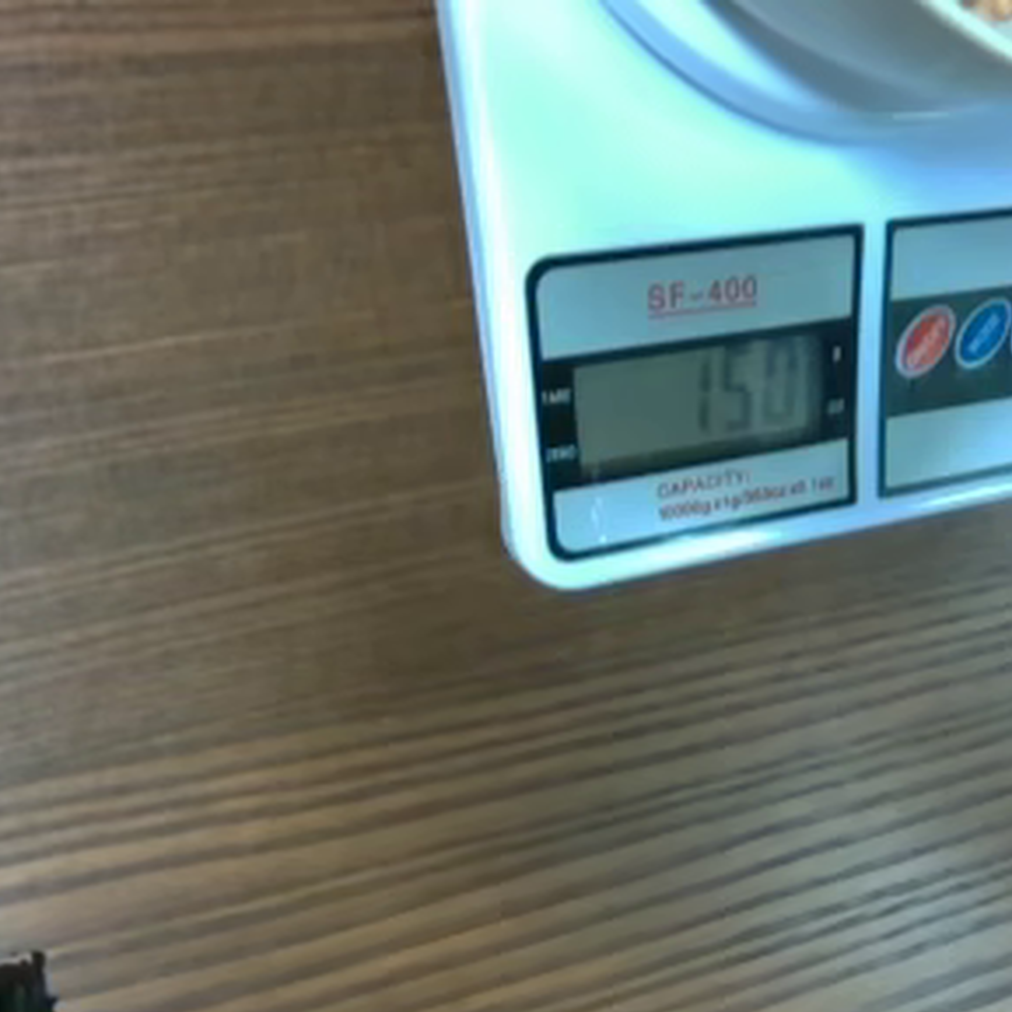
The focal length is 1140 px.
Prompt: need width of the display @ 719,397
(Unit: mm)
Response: 19mm

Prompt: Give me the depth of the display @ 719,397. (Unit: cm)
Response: 21.6cm

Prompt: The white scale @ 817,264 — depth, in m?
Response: 0.213m

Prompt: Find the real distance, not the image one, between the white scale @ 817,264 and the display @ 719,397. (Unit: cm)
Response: 3.1cm

